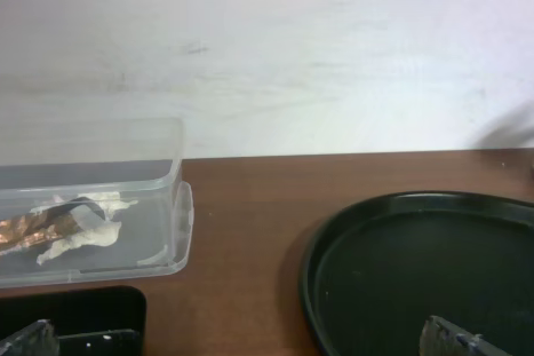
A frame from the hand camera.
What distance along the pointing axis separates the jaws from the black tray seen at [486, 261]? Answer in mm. roughly 244 mm
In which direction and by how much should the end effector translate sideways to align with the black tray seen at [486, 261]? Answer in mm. right: 249 mm
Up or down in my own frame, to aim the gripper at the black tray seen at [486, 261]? down
